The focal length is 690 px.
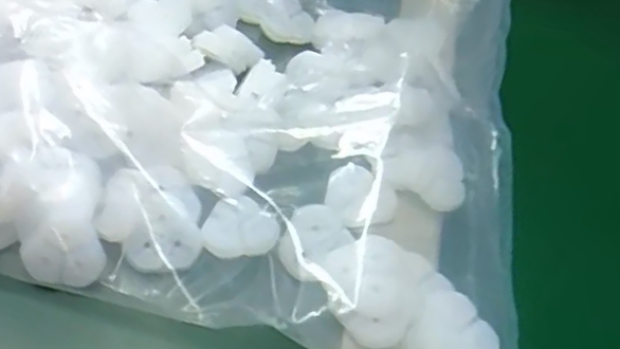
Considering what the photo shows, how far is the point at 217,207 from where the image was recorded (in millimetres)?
337

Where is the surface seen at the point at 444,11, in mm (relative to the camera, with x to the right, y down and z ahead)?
(84, -106, 460)

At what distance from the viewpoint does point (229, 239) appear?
12.98 inches

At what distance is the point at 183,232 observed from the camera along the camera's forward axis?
12.80 inches

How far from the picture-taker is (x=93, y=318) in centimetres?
30.2

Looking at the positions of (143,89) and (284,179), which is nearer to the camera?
(143,89)

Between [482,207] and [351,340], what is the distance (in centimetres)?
10.6

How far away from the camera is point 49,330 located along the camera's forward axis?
300 millimetres

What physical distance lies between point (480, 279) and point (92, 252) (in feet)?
0.617

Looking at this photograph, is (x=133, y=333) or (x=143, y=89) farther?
(x=143, y=89)

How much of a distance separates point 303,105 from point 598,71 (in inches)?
17.43

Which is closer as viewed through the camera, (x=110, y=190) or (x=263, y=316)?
(x=263, y=316)

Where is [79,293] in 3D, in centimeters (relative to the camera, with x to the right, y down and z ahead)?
(-10.4, 5.4, 30.1)

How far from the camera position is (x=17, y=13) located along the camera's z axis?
0.316m

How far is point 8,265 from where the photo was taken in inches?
11.87

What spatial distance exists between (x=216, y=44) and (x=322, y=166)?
3.69 inches

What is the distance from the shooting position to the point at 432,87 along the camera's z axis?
41.7 centimetres

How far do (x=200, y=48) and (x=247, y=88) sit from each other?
0.039 m

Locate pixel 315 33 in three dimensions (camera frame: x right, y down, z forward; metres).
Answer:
(0.003, -0.089, 0.437)

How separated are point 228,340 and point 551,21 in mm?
496

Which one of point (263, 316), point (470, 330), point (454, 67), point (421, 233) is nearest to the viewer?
point (263, 316)

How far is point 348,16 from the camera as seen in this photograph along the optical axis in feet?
1.459

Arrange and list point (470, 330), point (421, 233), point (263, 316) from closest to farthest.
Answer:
point (263, 316), point (470, 330), point (421, 233)
